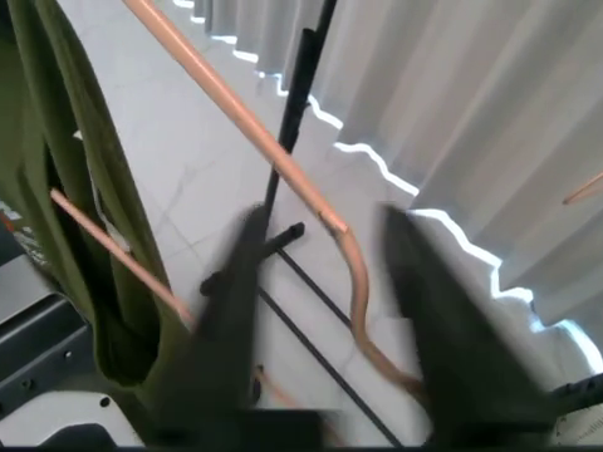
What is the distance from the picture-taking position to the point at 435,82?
1318 mm

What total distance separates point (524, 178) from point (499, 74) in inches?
12.58

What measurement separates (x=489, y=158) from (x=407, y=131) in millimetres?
306

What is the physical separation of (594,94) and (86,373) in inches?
47.87

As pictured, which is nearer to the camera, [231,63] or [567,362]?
[567,362]

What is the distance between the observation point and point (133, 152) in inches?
56.59

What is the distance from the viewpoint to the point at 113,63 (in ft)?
5.563

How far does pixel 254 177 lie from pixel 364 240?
0.462 metres

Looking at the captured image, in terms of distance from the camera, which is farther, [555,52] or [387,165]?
[387,165]

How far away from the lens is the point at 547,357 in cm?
129.7

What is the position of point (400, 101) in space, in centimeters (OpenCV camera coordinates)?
(35.3, -45.0, 146.0)

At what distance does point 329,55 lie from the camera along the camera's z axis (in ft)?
5.244

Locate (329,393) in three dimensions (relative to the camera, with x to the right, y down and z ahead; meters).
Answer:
(0.076, 0.450, 1.091)

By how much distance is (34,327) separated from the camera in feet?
1.081

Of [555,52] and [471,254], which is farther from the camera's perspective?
[471,254]

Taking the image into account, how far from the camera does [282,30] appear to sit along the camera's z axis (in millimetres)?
1662

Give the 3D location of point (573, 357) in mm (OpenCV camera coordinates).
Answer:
(876, 423, 1309)

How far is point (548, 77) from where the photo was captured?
1072 mm

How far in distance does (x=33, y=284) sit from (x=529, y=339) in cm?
142.1

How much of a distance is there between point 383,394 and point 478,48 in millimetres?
1020

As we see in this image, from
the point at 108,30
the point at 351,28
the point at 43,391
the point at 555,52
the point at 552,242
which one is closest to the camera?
the point at 43,391

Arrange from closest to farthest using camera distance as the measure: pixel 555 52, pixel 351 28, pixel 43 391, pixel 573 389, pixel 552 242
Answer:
pixel 43 391, pixel 573 389, pixel 555 52, pixel 552 242, pixel 351 28

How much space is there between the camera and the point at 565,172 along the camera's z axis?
44.95 inches
